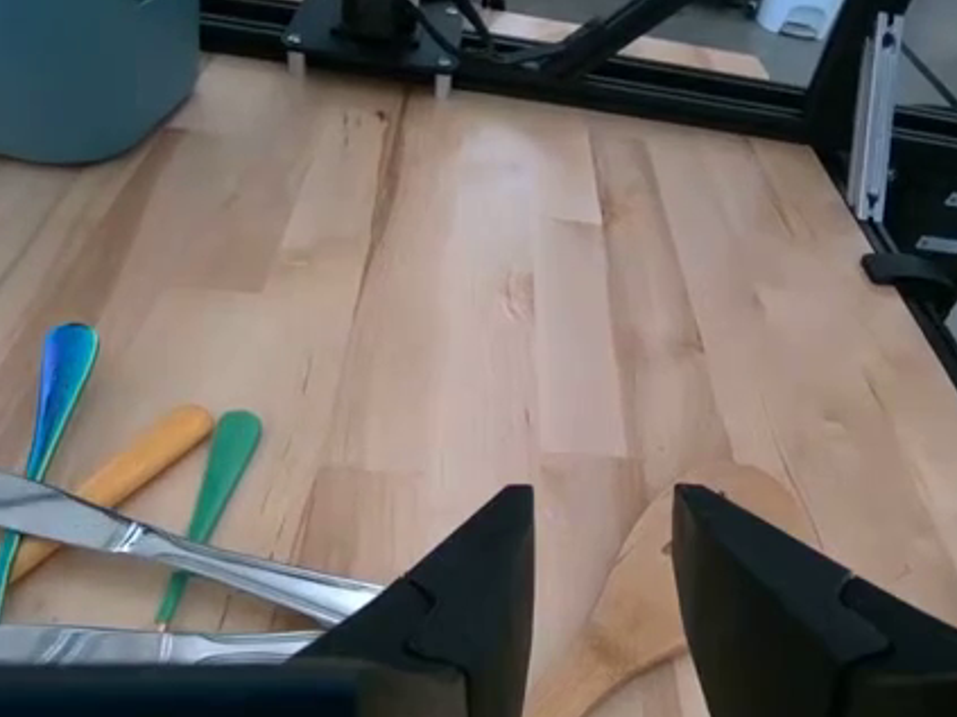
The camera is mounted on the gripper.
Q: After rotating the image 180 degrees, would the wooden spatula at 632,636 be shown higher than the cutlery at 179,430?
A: yes
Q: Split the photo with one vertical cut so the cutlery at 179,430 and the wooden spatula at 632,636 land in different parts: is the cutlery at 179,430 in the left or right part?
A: left
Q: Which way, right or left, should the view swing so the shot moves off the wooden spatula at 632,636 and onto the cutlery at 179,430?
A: left
